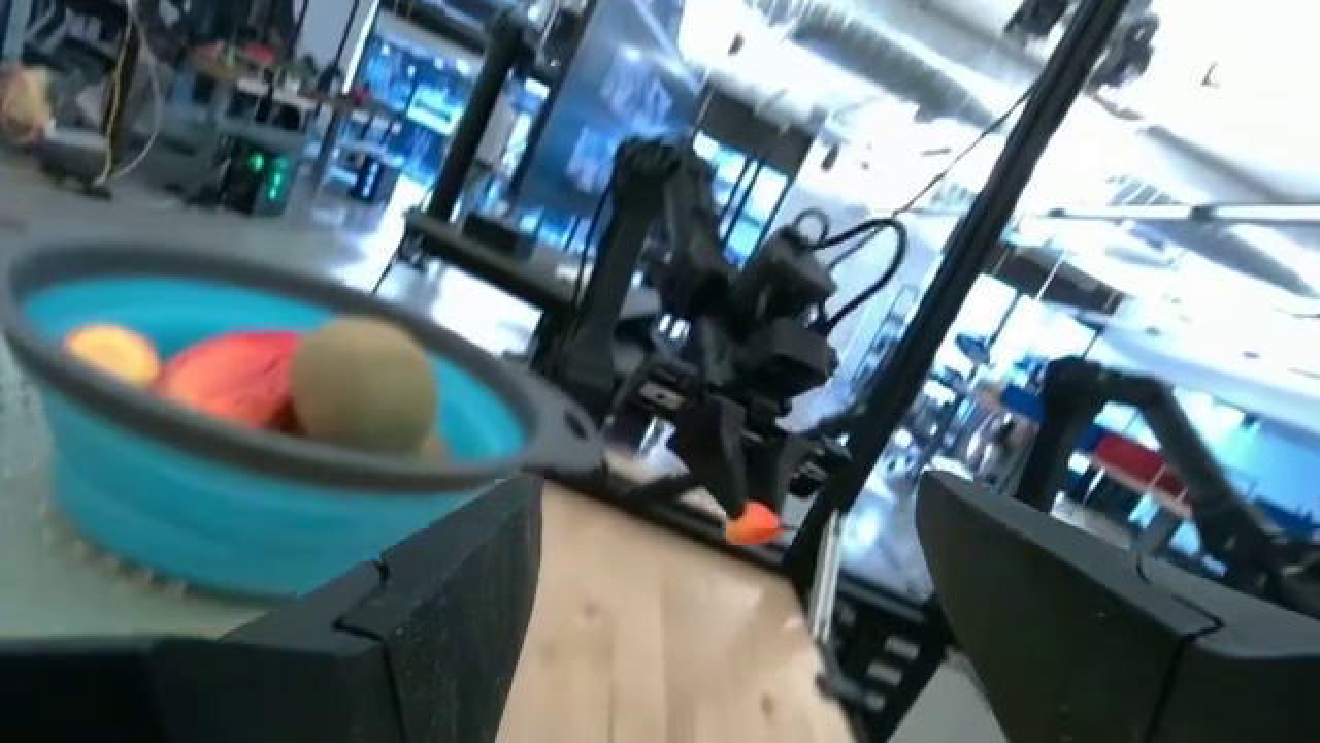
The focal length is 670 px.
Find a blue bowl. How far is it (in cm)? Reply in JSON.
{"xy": [250, 512], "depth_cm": 20.1}
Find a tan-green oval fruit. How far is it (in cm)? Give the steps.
Pixel: (364, 393)
Endpoints: (289, 384), (436, 384)
Size in the image = 436 - 289 = 147 px
Actual size: about 5.2 cm
Depth = focal length * actual size / size in the image = 670 * 5.2 / 147 = 23.7 cm
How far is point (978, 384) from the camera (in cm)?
550.6
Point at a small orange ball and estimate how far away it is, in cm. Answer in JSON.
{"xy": [104, 343], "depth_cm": 21.4}
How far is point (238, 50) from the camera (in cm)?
458.0
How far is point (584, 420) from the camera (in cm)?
32.3
